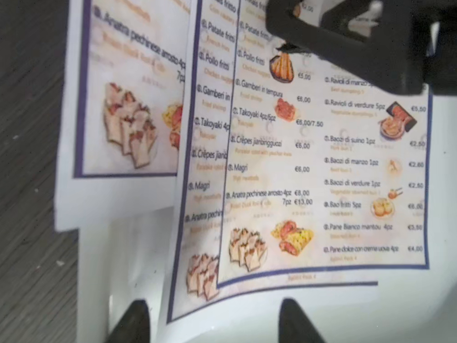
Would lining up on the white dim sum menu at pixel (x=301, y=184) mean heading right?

Yes

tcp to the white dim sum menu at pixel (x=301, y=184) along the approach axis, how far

80 millimetres

